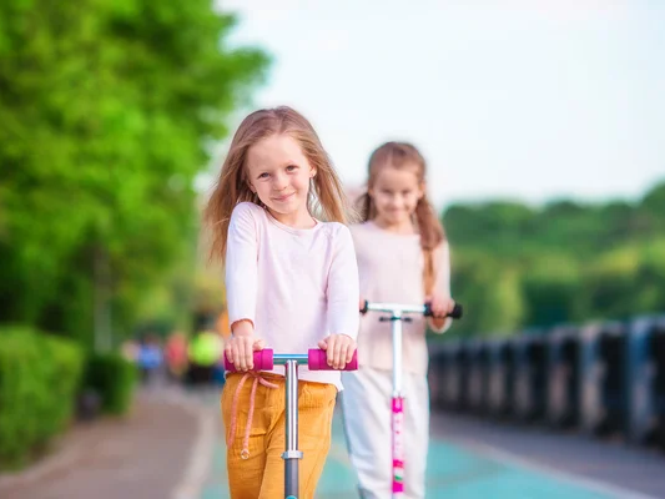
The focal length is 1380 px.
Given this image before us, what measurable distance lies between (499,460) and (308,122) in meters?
9.82

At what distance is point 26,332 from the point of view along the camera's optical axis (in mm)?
15032

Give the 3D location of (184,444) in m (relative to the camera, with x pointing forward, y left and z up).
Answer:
(17.57, 1.89, -2.49)

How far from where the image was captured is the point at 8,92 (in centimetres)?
1395

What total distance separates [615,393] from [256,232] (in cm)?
1364

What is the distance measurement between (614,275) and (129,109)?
65147 mm

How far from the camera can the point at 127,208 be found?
16.5 meters

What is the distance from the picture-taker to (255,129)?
441 cm

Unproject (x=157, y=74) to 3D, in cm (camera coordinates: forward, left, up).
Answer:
(2080, 263, 264)

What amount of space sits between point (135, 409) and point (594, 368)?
13.4m

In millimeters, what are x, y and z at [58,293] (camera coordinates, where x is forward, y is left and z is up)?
(24842, 4947, -798)

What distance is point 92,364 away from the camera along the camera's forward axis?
25.8m

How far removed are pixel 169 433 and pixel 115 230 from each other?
11.5 feet

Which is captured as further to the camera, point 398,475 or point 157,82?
point 157,82

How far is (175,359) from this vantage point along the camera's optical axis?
55958mm

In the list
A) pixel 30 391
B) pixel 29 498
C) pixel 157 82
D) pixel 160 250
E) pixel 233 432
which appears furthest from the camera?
pixel 160 250

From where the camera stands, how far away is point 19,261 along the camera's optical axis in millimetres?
17130

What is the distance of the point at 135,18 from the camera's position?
787 inches

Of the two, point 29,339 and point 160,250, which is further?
point 160,250

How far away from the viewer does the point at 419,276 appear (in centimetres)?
623

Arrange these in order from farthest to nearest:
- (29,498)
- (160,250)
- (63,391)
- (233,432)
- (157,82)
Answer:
(160,250)
(157,82)
(63,391)
(29,498)
(233,432)

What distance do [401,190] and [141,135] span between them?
12.5 m

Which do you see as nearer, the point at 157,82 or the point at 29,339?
the point at 29,339
